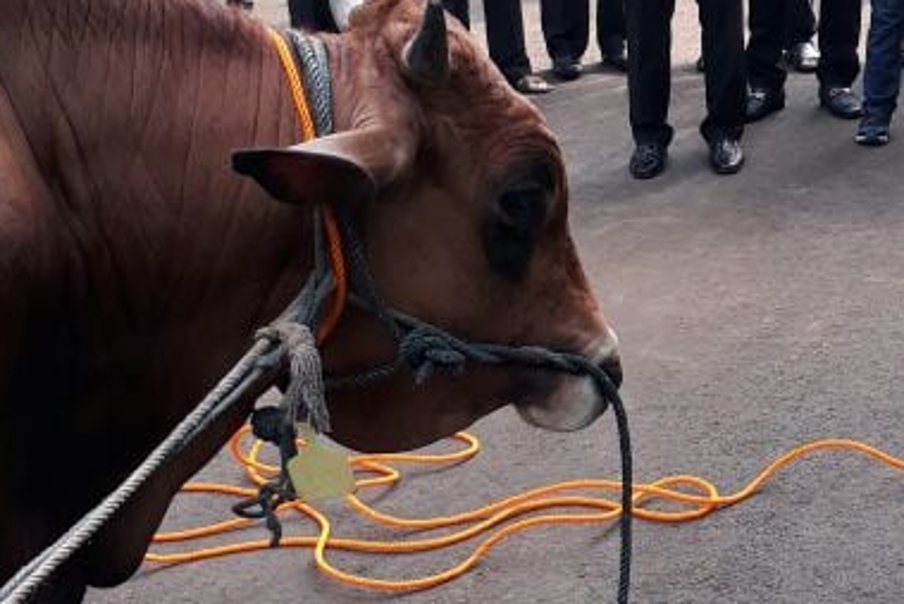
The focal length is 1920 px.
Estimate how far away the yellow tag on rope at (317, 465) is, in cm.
276.6
